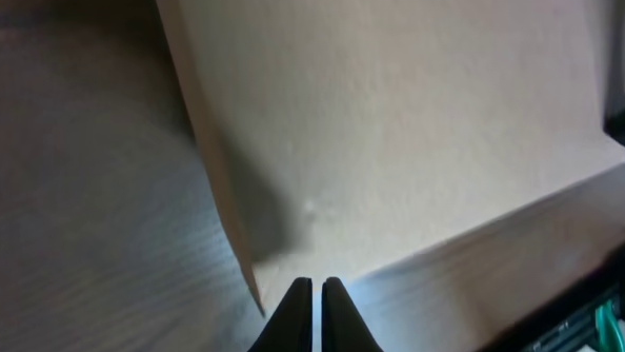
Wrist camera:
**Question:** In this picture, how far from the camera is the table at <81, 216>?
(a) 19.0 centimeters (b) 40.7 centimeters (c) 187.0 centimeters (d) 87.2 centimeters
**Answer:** a

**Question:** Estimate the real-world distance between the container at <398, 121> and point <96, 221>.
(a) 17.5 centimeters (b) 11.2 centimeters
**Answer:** a

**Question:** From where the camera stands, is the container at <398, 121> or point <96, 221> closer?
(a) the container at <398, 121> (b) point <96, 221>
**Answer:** a

